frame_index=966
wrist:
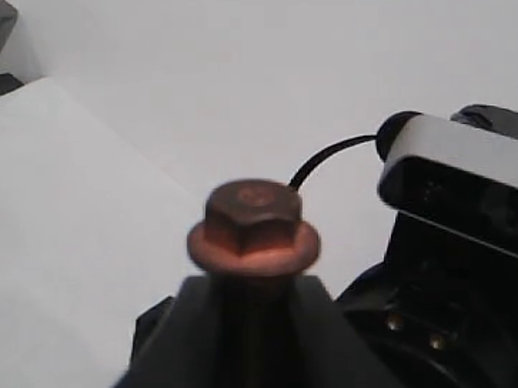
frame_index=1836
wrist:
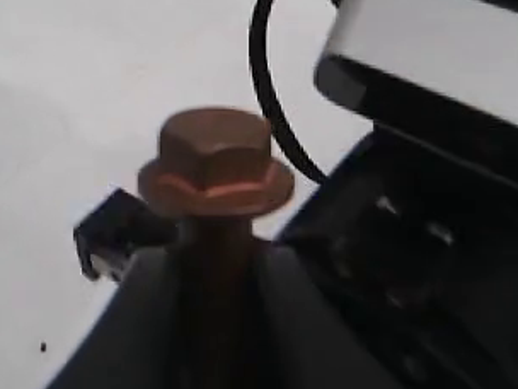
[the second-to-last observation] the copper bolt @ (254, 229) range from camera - 9.9 cm
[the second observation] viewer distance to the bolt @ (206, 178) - 10.0 cm
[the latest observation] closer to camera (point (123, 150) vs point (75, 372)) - point (75, 372)
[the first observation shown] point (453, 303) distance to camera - 20.2 cm
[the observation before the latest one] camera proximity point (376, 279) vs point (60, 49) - point (376, 279)
